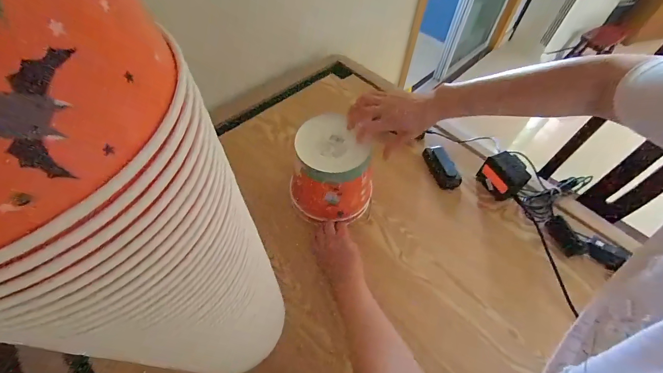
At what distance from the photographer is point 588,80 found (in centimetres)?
38.6

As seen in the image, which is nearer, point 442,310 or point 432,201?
point 442,310

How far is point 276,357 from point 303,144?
34.0 cm

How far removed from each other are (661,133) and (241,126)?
0.688 meters

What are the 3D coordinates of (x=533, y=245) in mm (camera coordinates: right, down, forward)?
(388, 113, 583)

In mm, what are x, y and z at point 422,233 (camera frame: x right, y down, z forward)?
(178, 91, 592)

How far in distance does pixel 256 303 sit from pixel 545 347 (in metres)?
0.458

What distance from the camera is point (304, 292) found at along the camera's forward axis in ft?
1.749

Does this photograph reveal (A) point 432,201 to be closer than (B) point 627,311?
No

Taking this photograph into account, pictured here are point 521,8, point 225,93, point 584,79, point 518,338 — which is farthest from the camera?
point 521,8

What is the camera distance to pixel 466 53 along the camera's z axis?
2.418 metres

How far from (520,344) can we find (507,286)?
9.2 centimetres

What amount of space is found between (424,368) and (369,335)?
0.098 meters

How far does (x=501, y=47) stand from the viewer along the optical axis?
242.8cm

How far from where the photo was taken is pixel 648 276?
0.868 ft

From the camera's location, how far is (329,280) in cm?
54.9

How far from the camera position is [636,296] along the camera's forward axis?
0.886 feet

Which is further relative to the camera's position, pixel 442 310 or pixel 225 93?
pixel 225 93

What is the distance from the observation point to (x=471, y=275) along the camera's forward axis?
554mm

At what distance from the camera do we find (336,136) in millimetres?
532

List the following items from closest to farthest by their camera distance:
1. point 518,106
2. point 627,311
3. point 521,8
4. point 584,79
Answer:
point 627,311 < point 584,79 < point 518,106 < point 521,8

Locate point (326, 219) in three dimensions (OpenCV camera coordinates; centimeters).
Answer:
(-1.0, 6.2, 57.6)

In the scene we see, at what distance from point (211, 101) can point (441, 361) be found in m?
0.789
